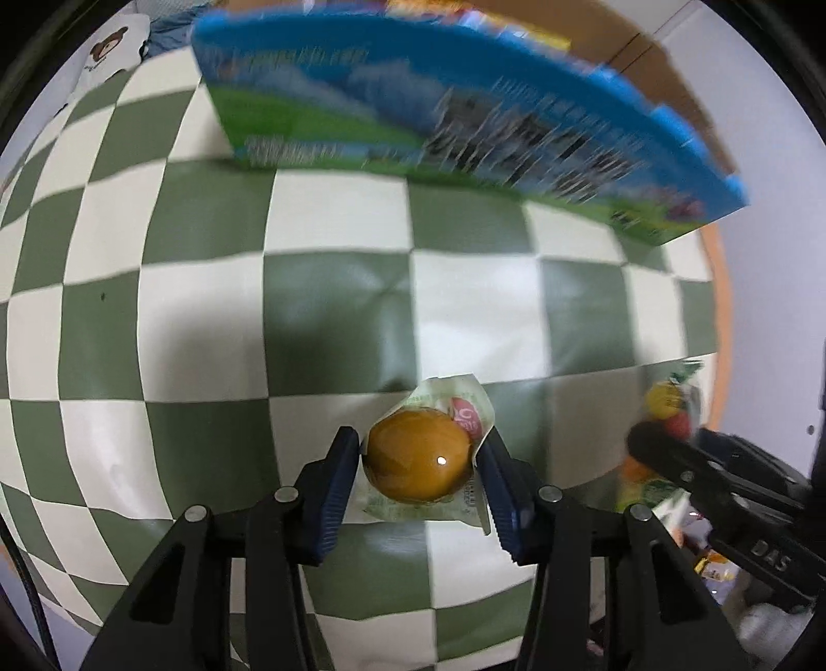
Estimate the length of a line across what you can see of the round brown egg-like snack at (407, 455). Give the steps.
True size ≈ 3.8 cm
Endpoints: (363, 456), (470, 454)
Apparent size = √((470 − 363)² + (456 − 454)²) = 107 px
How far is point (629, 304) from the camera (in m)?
0.198
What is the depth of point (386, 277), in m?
0.164
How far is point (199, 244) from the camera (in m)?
0.137
